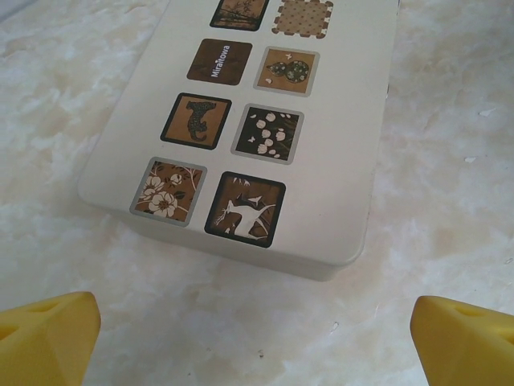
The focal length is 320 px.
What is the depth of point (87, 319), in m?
0.089
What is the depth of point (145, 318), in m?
0.246
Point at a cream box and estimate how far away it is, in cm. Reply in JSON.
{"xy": [321, 161], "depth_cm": 18.6}
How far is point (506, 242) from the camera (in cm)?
23.6
